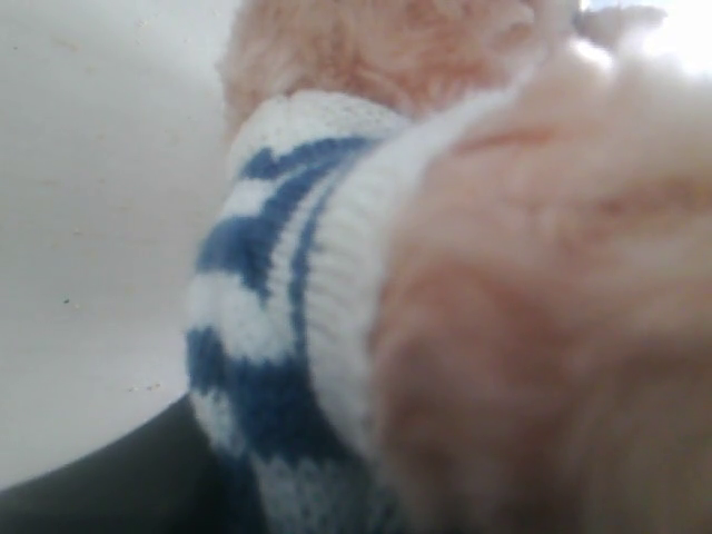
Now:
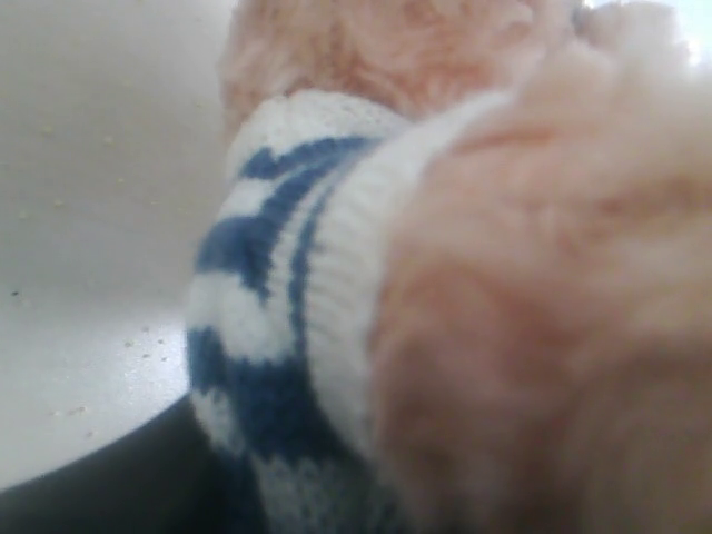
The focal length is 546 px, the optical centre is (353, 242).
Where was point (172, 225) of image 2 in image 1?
[186, 232]
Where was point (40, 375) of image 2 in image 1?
[110, 360]
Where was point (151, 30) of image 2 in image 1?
[110, 89]
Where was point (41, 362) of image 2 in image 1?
[107, 350]
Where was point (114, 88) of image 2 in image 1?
[93, 138]
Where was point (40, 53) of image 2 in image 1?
[24, 128]
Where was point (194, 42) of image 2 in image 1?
[151, 89]
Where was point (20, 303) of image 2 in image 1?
[73, 308]
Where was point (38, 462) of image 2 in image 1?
[132, 427]
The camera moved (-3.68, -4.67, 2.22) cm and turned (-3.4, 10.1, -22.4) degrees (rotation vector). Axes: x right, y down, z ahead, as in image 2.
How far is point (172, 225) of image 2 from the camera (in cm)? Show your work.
In image 1: (186, 232)
Lens distortion: small
Corrected for the turn = (186, 232) rotated by (3.4, -10.1, 22.4) degrees = (99, 111)
Parallax in y = 111 − 225 = -114 px
Pixels from centre = 111 − 242 = -131 px
Depth = (focal length × move down − pixels from centre × move ahead) ÷ parallax = (546 × (-4.67) − (-131) × 2.22) ÷ (-114) = (-2549.82 − (-290.82)) ÷ (-114) = -2259 ÷ (-114) = 19.8 cm
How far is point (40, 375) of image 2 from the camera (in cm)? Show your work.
In image 1: (110, 360)
Lens distortion: small
Corrected for the turn = (110, 360) rotated by (3.4, -10.1, 22.4) degrees = (-37, 207)
Parallax in y = 207 − 375 = -168 px
Pixels from centre = 207 − 242 = -35 px
Depth = (focal length × move down − pixels from centre × move ahead) ÷ parallax = (546 × (-4.67) − (-35) × 2.22) ÷ (-168) = (-2549.82 − (-77.7)) ÷ (-168) = -2472.12 ÷ (-168) = 14.7 cm
